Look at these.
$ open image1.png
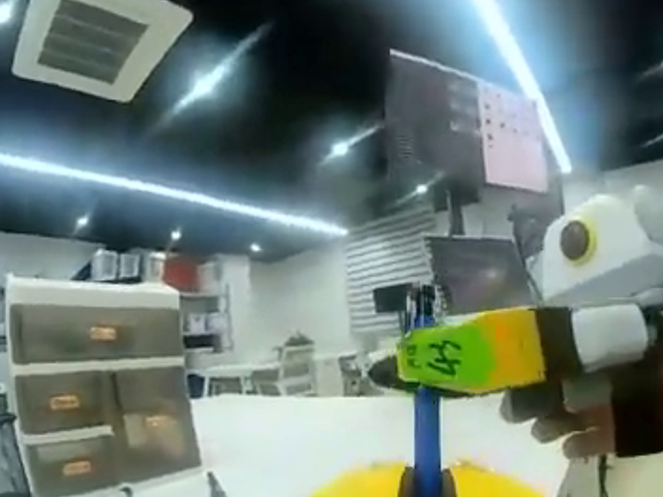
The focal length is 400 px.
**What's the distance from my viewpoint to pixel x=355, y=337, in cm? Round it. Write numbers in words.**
five hundred twenty-six centimetres

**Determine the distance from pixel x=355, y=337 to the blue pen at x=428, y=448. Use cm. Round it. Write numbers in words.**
five hundred twenty-nine centimetres

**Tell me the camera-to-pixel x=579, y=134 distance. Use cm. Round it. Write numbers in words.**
three hundred forty-four centimetres

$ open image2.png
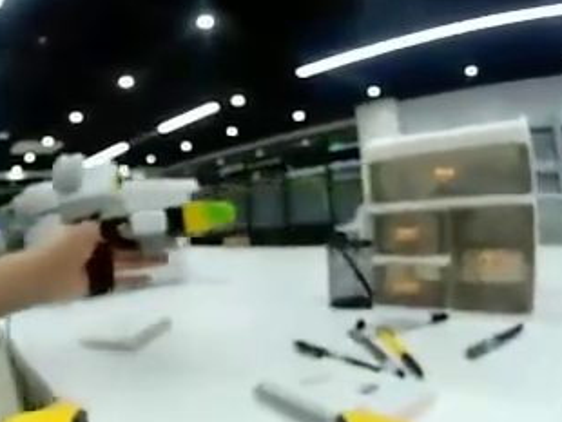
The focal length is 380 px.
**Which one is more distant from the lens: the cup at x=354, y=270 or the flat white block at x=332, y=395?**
the cup

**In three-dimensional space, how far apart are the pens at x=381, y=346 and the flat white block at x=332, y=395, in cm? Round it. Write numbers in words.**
fourteen centimetres

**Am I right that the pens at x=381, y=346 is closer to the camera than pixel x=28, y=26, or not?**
yes

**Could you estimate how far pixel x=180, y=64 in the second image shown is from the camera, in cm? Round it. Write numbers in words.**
four hundred eighteen centimetres

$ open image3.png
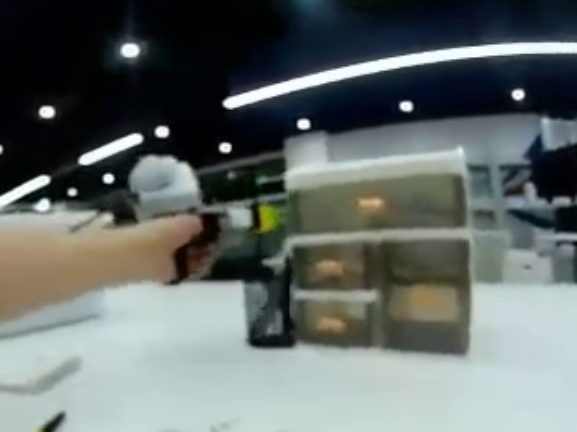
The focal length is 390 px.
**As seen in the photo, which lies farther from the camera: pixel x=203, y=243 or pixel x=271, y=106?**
pixel x=271, y=106

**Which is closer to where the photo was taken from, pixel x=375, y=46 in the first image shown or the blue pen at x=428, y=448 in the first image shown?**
the blue pen at x=428, y=448 in the first image shown

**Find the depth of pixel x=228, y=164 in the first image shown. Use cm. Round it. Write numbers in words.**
three hundred ninety-seven centimetres

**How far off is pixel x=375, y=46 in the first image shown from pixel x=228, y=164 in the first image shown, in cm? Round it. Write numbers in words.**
two hundred four centimetres

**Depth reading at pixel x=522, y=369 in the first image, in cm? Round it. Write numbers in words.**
ten centimetres

